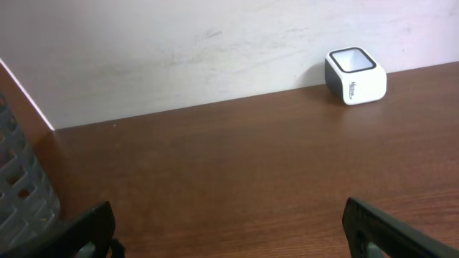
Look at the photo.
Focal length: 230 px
Is the target, the grey slotted plastic basket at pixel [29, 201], left or right of where the fingers are? Reply in plain English.
That's left.
I need the approach-axis distance from the fingertips to the grey slotted plastic basket. Give it in mm. No need to be exact. Reply in plain English.
Still 131mm.
